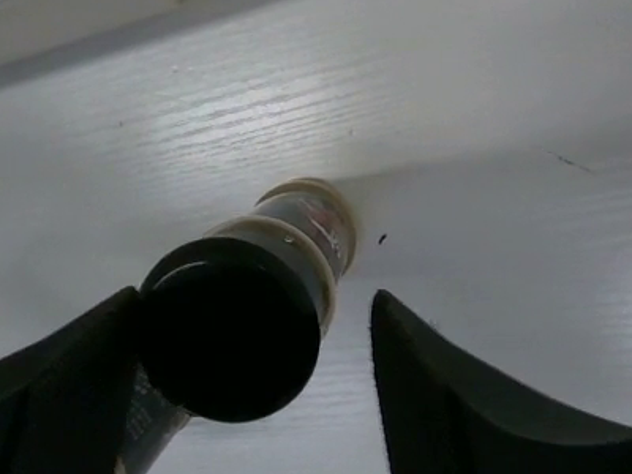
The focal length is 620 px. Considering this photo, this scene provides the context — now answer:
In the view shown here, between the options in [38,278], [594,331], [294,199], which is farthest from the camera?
[38,278]

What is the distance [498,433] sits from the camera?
6.8 centimetres

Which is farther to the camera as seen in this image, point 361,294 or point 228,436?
point 228,436

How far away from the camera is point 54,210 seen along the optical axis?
0.800 feet

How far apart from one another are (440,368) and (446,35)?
0.463ft

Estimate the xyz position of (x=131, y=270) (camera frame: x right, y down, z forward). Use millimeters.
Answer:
(-73, 14, 244)

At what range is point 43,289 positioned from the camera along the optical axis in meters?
0.253

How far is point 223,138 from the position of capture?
0.226 meters

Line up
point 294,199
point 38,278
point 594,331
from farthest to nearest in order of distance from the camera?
point 38,278 → point 594,331 → point 294,199

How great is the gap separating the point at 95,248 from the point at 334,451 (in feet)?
0.408

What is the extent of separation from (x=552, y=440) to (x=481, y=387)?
27 mm

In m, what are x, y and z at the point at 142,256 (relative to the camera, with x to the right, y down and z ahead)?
(-0.068, 0.008, 0.242)

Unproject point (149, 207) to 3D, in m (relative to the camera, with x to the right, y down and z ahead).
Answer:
(-0.065, -0.011, 0.237)

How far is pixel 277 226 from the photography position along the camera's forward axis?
152 mm

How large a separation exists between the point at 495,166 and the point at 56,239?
0.563 ft

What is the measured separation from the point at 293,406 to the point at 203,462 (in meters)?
0.048

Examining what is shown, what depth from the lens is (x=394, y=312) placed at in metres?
0.127

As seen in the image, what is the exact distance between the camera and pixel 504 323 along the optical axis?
224 millimetres

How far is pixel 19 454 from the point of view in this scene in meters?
0.078

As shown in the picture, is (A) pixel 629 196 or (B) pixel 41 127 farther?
(B) pixel 41 127

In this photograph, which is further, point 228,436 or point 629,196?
point 228,436

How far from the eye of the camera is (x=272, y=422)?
9.78 inches

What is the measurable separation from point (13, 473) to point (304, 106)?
6.50 inches
